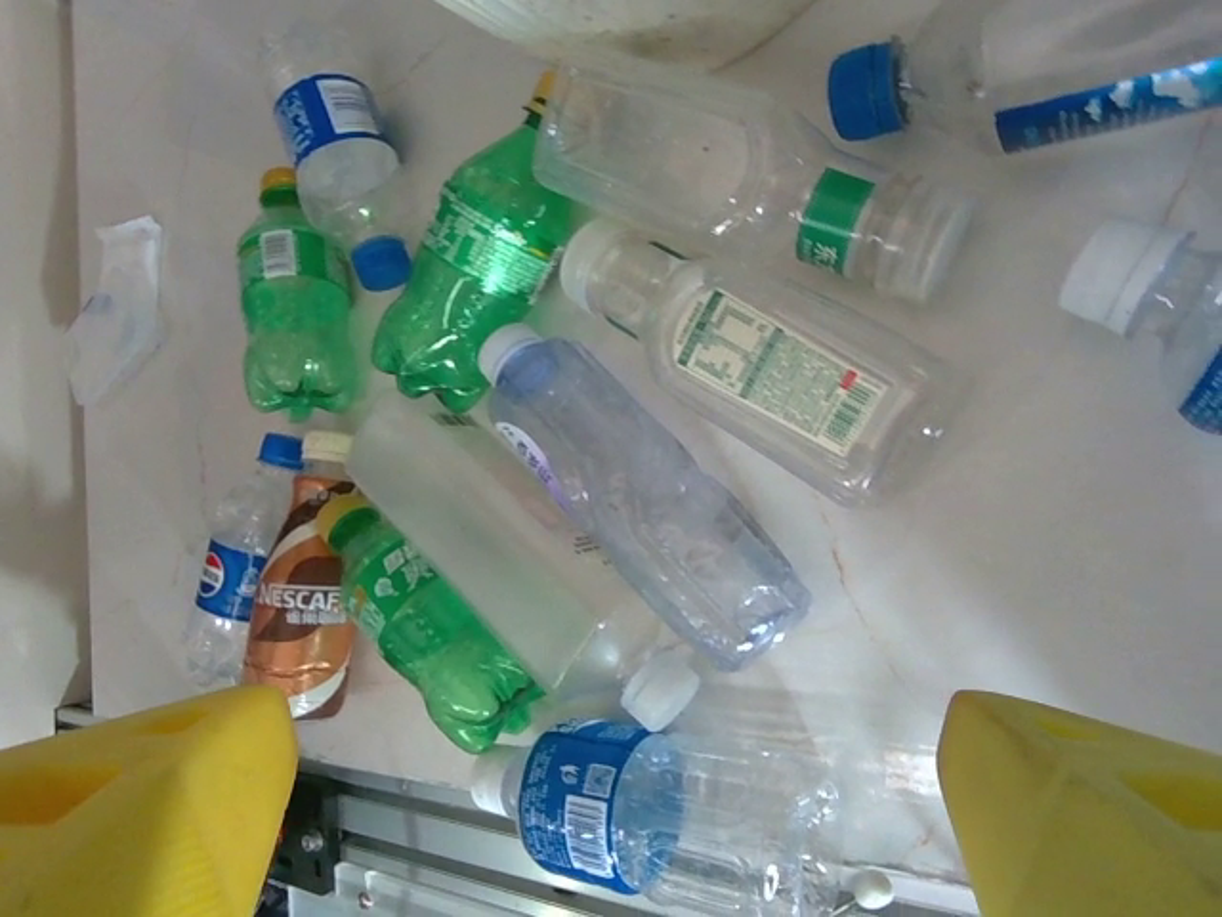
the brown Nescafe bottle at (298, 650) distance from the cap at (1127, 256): 41 cm.
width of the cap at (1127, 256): 2 cm.
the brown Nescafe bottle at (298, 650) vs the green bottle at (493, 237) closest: The green bottle.
